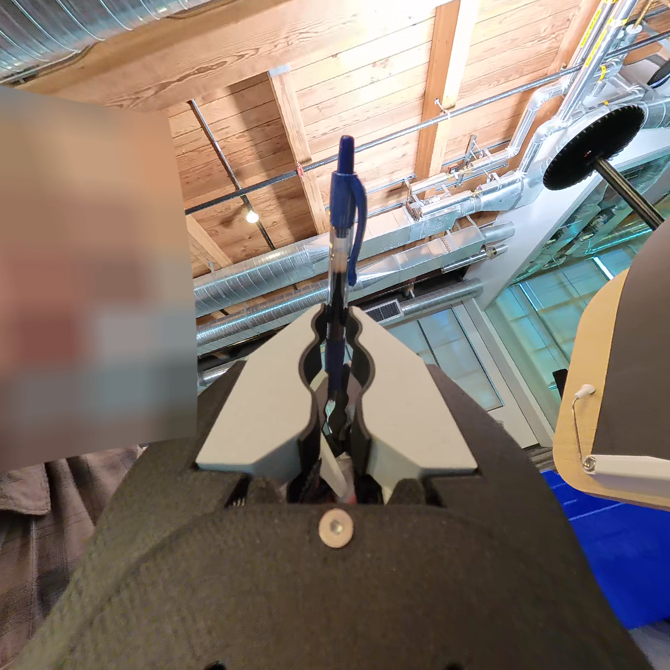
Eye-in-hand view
Query: Point column 446, row 157 vs the blue pen located at column 341, row 224, which is nearer the lens?
A: the blue pen located at column 341, row 224
B: point column 446, row 157
Result: A: the blue pen located at column 341, row 224
Query: Say the depth of point column 565, row 463.
A: 10.2 inches
B: 14.5 inches
C: 7.1 inches
Result: A: 10.2 inches
Query: Tell me the distance from the camera to point column 491, row 49.
A: 41.6 inches
B: 90.2 inches
C: 195.6 inches
Result: B: 90.2 inches
Query: Depth to point column 306, row 414, please.
A: 1.8 inches
B: 3.0 inches
Result: B: 3.0 inches
Query: Does point column 570, row 7 sit beyond the 44 inches mark from the camera?
A: No
B: Yes
Result: B: Yes
Query: What's the z-distance of point column 329, row 341 from the camera?
A: 5.8 inches
B: 8.9 inches
C: 3.8 inches
D: 2.5 inches
Result: A: 5.8 inches
Query: What's the depth of point column 596, row 386 in this frame?
A: 16.2 inches
B: 10.3 inches
Result: B: 10.3 inches
Query: How far is point column 306, row 414 away from the blue pen located at column 341, row 224?
A: 1.9 inches
B: 4.6 inches
C: 3.0 inches
Result: C: 3.0 inches
